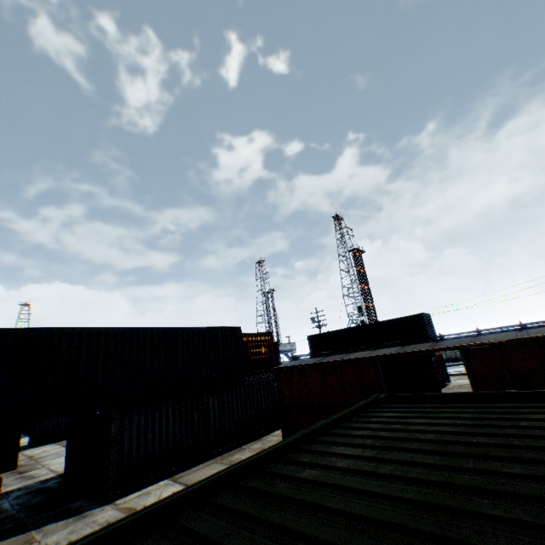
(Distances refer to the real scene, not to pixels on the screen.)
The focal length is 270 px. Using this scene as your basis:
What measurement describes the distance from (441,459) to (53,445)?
28.6 m

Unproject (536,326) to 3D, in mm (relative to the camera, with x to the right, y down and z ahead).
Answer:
(8085, 1659, 8359)

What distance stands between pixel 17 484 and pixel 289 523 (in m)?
18.4

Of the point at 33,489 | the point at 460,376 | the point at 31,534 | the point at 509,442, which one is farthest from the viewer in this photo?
the point at 460,376

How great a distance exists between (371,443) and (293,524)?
1.51 meters

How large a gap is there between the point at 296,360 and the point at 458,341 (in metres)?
7.06

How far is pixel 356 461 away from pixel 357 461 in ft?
0.29

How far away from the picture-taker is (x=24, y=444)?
75.6 ft

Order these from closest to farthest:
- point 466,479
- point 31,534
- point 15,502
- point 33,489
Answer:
point 466,479
point 31,534
point 15,502
point 33,489

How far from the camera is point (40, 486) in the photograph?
12.0m

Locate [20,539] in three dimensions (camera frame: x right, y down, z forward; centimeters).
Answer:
(-724, 766, 782)

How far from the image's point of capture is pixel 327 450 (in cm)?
277

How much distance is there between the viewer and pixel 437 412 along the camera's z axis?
12.0 feet

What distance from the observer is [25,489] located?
39.4ft

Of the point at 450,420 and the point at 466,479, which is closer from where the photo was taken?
the point at 466,479

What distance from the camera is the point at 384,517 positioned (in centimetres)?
157

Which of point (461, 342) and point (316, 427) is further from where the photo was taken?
point (461, 342)

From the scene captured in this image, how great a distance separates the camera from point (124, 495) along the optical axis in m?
9.75

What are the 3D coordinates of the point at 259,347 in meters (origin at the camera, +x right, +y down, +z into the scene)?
(-0.98, 5.55, 20.30)

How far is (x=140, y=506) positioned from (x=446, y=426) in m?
10.3

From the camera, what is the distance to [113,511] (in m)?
8.71

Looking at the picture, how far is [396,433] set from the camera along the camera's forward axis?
3016 mm

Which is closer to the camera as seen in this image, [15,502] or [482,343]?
[482,343]
